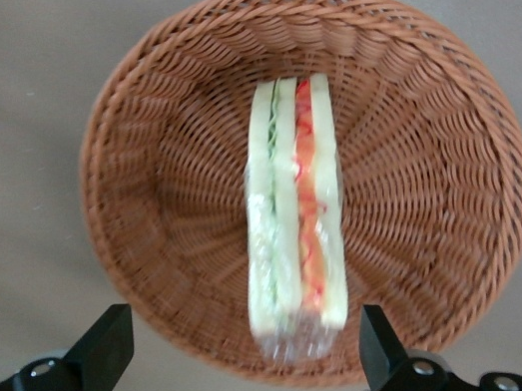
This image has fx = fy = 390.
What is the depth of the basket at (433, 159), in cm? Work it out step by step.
True span: about 28.4 cm
Opposite edges: (103, 264), (506, 99)
Span in pixels = sqrt((506 - 103)^2 + (264 - 99)^2) = 435 px
Depth = focal length * true span / span in pixels = 390 * 28.4 / 435 = 25.5 cm
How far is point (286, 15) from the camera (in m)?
0.21
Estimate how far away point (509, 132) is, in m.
0.22
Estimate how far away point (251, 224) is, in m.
0.22
